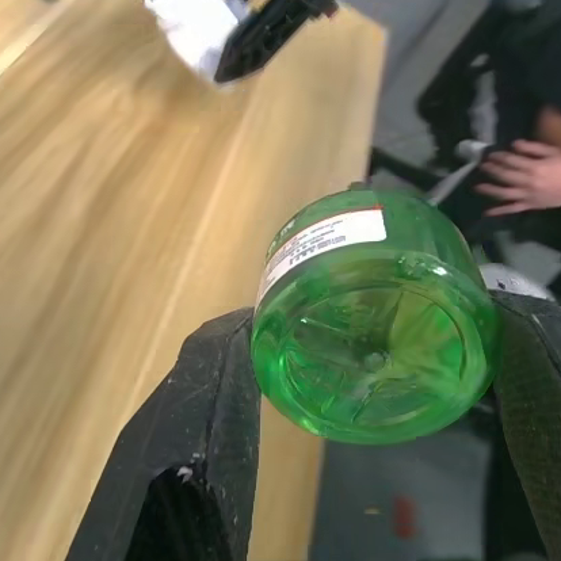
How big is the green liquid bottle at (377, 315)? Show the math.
Actual size ≈ 4.6 cm
Opposite edges: (365, 442), (389, 191)
Size in pixels = √((389 - 365)² + (442 - 191)²) = 252 px
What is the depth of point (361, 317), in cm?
8.7
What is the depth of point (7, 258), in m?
0.25
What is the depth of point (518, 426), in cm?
8.1
